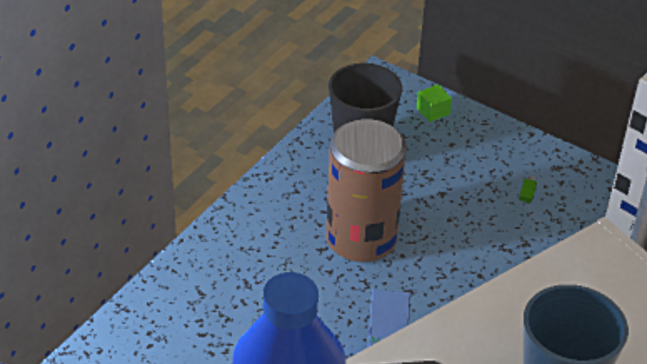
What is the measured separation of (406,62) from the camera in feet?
9.66

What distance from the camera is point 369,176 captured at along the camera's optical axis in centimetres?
118.1

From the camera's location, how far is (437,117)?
4.600 feet

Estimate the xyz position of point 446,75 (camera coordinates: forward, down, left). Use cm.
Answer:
(161.1, -12.3, -14.1)

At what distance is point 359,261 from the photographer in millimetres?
1256

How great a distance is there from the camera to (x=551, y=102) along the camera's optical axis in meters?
1.54

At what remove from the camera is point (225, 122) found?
9.160 ft

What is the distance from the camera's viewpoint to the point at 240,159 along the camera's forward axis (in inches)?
106.93

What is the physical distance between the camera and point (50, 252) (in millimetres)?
1680

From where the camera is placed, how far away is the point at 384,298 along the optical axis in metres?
1.14
